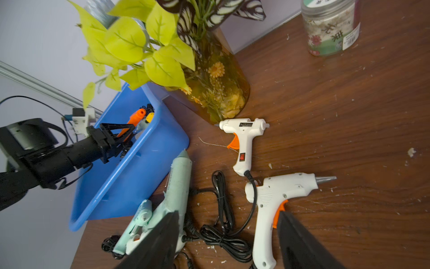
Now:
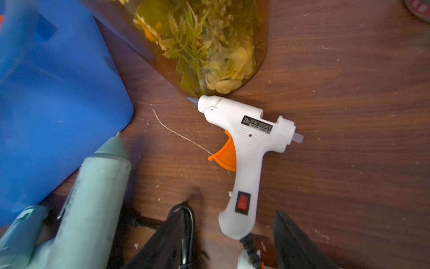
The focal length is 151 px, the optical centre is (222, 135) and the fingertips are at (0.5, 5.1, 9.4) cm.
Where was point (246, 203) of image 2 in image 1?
[243, 156]
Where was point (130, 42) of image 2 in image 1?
[189, 107]
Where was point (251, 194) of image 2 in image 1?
[245, 152]
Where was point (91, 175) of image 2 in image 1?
[177, 164]
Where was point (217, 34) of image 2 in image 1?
[220, 93]
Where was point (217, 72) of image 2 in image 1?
[225, 108]
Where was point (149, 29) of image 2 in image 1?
[196, 99]
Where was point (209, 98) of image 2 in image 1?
[224, 121]
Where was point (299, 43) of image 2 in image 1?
[264, 83]
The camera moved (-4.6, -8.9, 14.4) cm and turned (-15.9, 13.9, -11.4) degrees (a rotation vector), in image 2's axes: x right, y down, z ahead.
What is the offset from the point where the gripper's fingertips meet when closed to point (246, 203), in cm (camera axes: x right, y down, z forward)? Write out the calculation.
Match in image 1: (243, 156)
Lens distortion: small
Without the rotation = (243, 156) rotated by (15.9, -13.9, 11.4) degrees = (206, 114)
Parallax in y = 114 − 203 = -89 px
Pixels from centre = 114 − 135 = -21 px
Depth = (focal length × move down − pixels from centre × move ahead) ÷ parallax = (151 × (-8.9) − (-21) × 14.4) ÷ (-89) = (-1343.9 − (-302.4)) ÷ (-89) = -1041.5 ÷ (-89) = 11.7 cm
Right of the camera ≈ 1.9 cm
Down from the camera ≈ 4.9 cm
From the fingertips = (right, down, depth) − fingertips = (1.9, 4.9, 11.7) − (0.5, 5.1, 9.4) = (1.4, -0.2, 2.3) cm
Would closing now pinch that exact spot? no
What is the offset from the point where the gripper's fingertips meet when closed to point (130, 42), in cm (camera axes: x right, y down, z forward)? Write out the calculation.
Match in image 1: (189, 107)
Lens distortion: small
Without the rotation = (189, 107) rotated by (15.9, -13.9, 11.4) degrees = (154, 43)
Parallax in x = 154 − 130 = 24 px
Pixels from centre = 154 − 222 = -68 px
Depth = (focal length × move right − pixels from centre × move ahead) ÷ parallax = (151 × (-4.6) − (-68) × 14.4) ÷ 24 = (-694.6 − (-979.2)) ÷ 24 = 284.6 ÷ 24 = 11.9 cm
Right of the camera ≈ -7.3 cm
Down from the camera ≈ -6.9 cm
From the fingertips = (right, down, depth) − fingertips = (-7.3, -6.9, 11.9) − (0.5, 5.1, 9.4) = (-7.8, -12.0, 2.5) cm
Would closing now pinch that exact spot? no
